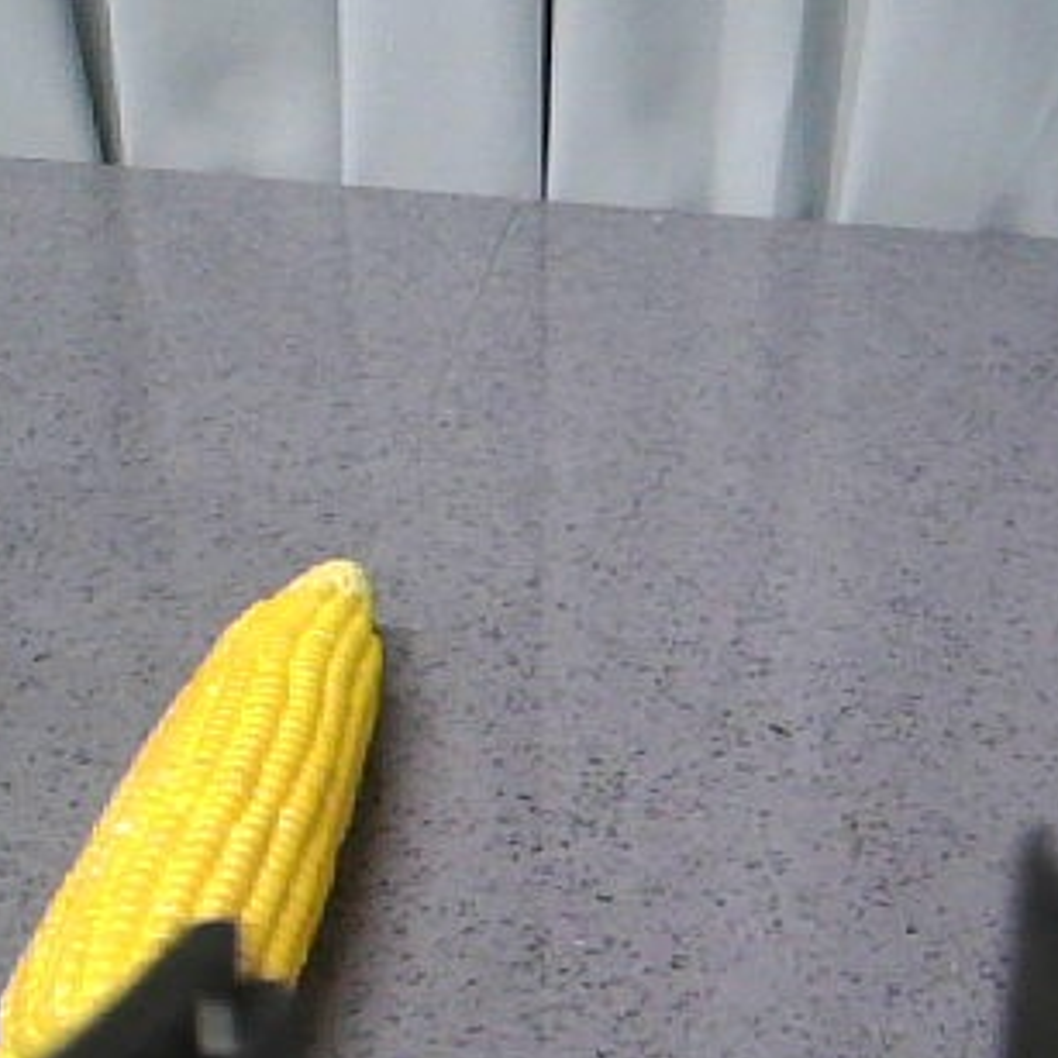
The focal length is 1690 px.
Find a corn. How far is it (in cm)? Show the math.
Pixel: (222, 825)
Edges: (114, 794), (320, 914)
Size in the image = sqrt((320 - 114)**2 + (914 - 794)**2) = 238 px
True size ~ 4.9 cm
Depth = focal length * true size / size in the image = 1690 * 4.9 / 238 = 34.8 cm
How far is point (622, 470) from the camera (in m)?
0.56
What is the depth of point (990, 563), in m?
0.52
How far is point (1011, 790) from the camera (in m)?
0.43
